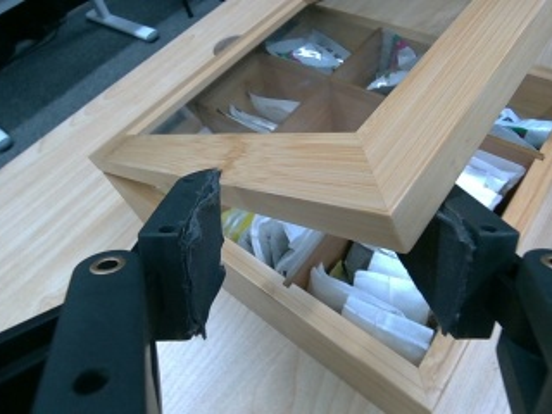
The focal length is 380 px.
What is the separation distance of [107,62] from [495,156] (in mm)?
1840

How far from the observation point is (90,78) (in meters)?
1.653

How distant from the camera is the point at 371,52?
28.9cm

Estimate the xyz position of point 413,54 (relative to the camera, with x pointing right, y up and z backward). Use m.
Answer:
(0.104, 0.115, -0.279)

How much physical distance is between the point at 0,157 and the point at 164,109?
1.521 m

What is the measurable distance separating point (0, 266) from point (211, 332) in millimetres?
194

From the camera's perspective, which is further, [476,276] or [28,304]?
[28,304]

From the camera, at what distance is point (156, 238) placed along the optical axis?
0.254ft

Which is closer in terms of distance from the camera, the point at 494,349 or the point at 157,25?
the point at 494,349

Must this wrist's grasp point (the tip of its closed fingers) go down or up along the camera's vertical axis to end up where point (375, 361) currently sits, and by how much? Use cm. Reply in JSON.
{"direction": "down", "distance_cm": 6.3}

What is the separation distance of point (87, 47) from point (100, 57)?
5.65 inches

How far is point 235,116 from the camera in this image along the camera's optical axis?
29.7cm

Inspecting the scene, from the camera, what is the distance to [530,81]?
243 millimetres

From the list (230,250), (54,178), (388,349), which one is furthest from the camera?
(54,178)

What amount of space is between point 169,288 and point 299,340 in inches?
6.03

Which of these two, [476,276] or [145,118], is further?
[145,118]

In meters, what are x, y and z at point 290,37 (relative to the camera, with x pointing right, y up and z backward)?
(0.013, 0.142, -0.313)

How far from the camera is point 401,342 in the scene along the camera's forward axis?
16.1cm

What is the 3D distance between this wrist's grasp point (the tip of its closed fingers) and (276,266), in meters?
0.102

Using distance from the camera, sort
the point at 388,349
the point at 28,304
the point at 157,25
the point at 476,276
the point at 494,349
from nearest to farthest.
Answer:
the point at 476,276
the point at 388,349
the point at 494,349
the point at 28,304
the point at 157,25

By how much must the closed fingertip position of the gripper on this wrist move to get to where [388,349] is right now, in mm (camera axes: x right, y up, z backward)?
(36, -59, -47)

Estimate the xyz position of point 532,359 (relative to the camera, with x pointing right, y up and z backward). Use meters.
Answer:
(0.045, -0.027, -0.064)

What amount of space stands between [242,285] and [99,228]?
16.7 centimetres

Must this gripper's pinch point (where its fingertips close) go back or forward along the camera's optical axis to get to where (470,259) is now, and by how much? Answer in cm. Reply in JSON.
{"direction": "back", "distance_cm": 3.8}

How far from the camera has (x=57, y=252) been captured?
1.010 feet

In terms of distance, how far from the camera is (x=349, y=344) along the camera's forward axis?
16.2 centimetres

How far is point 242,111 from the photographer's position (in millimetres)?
306
